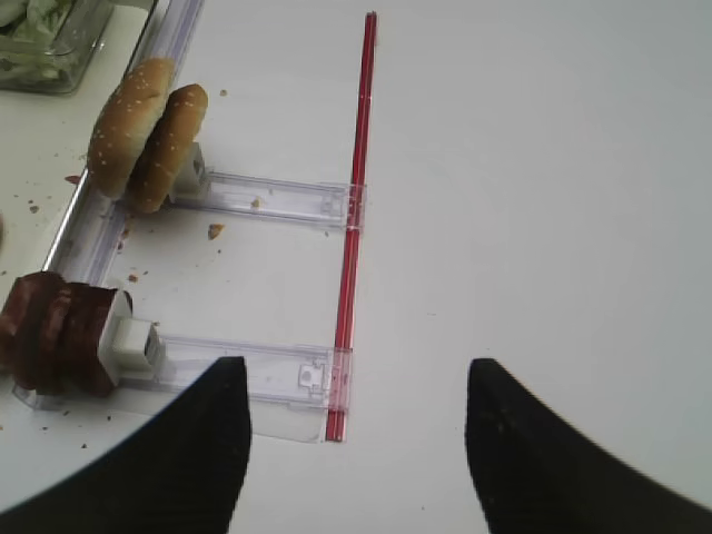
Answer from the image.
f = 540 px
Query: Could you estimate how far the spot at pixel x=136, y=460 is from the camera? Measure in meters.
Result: Somewhere near 0.078 meters.
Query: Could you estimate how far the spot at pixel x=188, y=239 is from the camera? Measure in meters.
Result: Somewhere near 0.379 meters.
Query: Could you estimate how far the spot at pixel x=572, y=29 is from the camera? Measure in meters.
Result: Somewhere near 0.548 meters.
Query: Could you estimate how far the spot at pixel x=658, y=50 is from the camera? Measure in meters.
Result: Somewhere near 0.542 meters.
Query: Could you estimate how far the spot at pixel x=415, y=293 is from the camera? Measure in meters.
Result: Somewhere near 0.377 meters.
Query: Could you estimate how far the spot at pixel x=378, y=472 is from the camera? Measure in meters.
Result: Somewhere near 0.314 meters.
